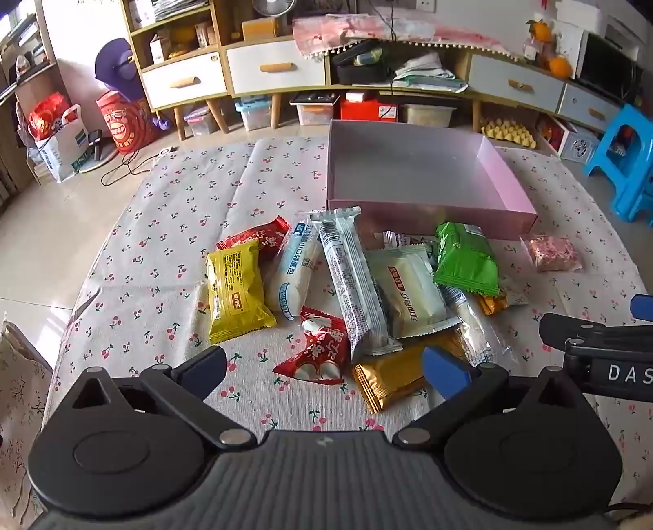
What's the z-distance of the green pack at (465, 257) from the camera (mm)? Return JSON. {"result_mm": 220}
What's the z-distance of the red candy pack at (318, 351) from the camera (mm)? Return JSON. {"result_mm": 215}
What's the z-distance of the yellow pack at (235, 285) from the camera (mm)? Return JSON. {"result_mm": 255}
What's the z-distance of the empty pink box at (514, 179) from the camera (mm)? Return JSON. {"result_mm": 320}
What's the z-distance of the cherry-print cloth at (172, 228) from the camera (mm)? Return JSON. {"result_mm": 348}
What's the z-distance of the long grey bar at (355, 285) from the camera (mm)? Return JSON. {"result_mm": 237}
